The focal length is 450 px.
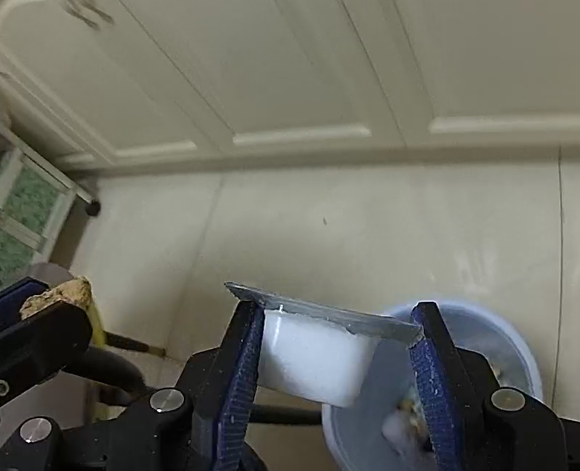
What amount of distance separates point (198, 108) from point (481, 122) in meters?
0.56

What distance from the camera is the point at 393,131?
0.80 metres

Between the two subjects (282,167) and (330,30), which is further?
(282,167)

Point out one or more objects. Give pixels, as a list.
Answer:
- light blue round waste bin [512, 367]
- peeled foil lid [326, 312]

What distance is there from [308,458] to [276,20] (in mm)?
737

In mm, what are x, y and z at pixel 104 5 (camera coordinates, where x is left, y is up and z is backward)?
(334, 390, -659)

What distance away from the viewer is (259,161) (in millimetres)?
1055

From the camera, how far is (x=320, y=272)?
90.0 centimetres

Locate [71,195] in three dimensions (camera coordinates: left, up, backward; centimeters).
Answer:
(67.0, 11.2, -125.2)

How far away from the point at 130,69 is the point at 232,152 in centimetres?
30.8

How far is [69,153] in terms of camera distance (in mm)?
1275

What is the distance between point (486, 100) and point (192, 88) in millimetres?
547

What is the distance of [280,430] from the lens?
31.05 inches

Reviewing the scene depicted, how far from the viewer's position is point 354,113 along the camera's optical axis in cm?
78.7

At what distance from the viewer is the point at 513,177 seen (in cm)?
78.3

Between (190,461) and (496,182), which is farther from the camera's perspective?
(496,182)

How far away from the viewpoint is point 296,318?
0.12 metres
